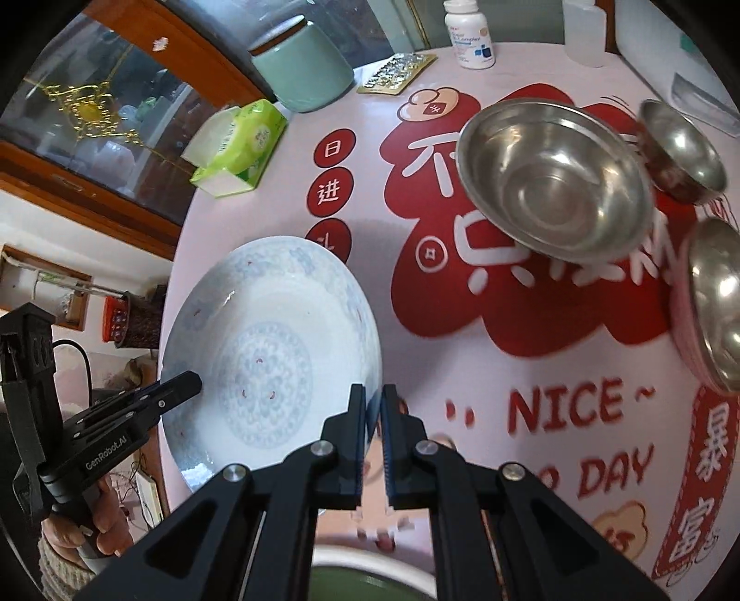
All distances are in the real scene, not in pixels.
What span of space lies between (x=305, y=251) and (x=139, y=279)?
1483 mm

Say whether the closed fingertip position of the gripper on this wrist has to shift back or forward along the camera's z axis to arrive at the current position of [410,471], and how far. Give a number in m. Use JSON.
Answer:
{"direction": "back", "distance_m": 0.058}

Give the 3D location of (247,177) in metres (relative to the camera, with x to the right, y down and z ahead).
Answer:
(-0.157, -0.179, 0.301)

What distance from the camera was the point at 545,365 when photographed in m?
0.165

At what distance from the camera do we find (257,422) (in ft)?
0.526

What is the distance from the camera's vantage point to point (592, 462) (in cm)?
13.4

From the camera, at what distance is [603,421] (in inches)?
5.44

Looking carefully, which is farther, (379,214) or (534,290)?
(379,214)

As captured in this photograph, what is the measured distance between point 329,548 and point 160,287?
1421mm

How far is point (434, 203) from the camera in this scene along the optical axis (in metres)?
0.219

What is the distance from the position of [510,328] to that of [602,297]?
78 mm

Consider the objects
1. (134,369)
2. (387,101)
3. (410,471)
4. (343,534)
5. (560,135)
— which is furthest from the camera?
(134,369)

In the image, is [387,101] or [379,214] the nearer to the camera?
[379,214]

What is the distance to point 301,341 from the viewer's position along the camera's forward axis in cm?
16.3

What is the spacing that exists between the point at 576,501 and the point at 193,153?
0.524 m

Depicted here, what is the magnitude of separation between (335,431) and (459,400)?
0.122 metres

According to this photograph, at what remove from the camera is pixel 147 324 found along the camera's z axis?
3.129 ft

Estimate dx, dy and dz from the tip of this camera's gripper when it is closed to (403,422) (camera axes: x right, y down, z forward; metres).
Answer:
(0.010, -0.001, -0.037)

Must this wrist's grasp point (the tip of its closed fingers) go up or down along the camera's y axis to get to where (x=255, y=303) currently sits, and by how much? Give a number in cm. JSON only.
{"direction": "up", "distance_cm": 4.6}

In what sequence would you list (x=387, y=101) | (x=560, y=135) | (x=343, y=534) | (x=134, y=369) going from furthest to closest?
(x=134, y=369) > (x=387, y=101) > (x=343, y=534) > (x=560, y=135)

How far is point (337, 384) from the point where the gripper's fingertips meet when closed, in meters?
0.026

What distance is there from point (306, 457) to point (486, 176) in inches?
7.87

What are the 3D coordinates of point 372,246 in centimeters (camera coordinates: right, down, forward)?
(0.0, -6.1, 23.4)

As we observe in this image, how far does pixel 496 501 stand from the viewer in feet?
0.197

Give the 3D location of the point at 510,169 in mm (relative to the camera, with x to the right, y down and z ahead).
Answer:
(112, -119, 184)

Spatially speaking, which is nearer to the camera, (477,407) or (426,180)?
(477,407)

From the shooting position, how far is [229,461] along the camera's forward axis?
15.8 cm
